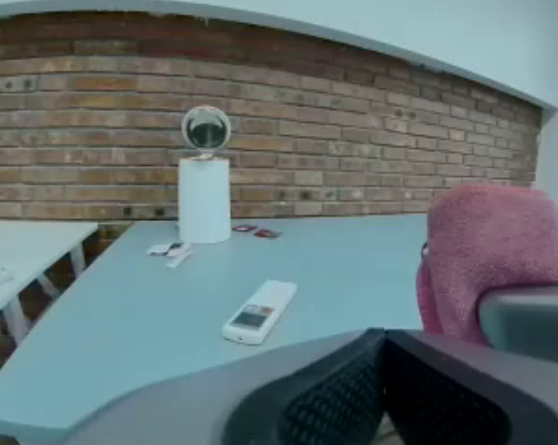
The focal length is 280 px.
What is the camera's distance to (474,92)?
1049mm

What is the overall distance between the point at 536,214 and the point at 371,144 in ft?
3.39

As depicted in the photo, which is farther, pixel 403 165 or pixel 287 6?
pixel 403 165

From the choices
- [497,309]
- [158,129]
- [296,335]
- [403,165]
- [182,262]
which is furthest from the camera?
[403,165]

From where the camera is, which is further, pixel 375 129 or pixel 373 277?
pixel 375 129

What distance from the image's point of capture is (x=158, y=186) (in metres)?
0.96

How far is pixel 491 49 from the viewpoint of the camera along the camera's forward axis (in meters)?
0.87

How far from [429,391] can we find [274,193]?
0.96m

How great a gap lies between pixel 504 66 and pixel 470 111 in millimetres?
281

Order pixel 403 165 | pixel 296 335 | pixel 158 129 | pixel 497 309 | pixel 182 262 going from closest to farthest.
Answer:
pixel 497 309, pixel 296 335, pixel 182 262, pixel 158 129, pixel 403 165

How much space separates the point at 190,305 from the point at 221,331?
96 mm

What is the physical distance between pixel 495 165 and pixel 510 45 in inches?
25.33

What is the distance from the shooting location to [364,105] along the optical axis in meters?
0.99

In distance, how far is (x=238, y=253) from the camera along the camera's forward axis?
701mm

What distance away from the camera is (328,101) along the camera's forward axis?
97.3cm

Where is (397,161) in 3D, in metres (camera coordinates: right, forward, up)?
(0.481, 1.074, 0.252)

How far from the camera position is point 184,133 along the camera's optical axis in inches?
31.24

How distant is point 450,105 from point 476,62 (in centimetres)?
23.2

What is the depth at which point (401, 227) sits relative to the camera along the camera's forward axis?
3.012 feet

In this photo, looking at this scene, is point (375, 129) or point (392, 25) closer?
point (392, 25)

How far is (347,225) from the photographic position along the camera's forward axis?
95.8cm

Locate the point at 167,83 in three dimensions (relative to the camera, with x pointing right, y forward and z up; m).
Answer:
(-0.383, 0.885, 0.434)

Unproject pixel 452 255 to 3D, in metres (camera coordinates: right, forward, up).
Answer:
(0.074, 0.107, -0.016)
